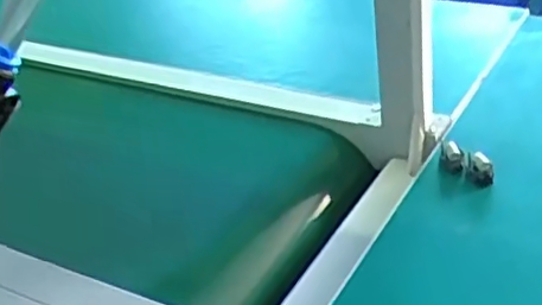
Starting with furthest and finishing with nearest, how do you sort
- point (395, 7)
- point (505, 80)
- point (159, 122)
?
point (159, 122), point (505, 80), point (395, 7)

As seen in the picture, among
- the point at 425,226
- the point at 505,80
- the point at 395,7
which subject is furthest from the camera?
the point at 505,80

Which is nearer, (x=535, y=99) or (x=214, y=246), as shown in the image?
(x=535, y=99)

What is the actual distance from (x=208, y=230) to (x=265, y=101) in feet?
0.590

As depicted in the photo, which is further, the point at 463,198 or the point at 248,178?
the point at 248,178

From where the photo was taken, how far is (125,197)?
92.7 centimetres

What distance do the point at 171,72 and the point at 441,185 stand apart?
1.340ft

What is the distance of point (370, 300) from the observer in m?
0.601

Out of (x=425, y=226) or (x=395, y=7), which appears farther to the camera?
(x=395, y=7)

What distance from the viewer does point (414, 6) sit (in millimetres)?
644

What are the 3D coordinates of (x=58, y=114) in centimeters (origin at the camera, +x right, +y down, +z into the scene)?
(-26.3, -4.7, 92.9)

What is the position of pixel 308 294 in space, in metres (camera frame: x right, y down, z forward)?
(0.034, 0.127, 0.638)

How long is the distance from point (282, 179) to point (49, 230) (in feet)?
1.163

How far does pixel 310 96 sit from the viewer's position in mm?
828

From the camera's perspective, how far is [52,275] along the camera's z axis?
25.14 inches

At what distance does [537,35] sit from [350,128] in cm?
27.9

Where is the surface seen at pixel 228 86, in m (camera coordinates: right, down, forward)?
(-0.050, -0.079, 0.871)

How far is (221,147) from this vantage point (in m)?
0.843

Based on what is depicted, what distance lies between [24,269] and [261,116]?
0.312 metres

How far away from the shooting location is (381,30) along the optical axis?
0.713m

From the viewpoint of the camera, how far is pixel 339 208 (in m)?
0.837

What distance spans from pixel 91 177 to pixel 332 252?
0.400 m

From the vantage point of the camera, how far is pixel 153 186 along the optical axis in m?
0.908
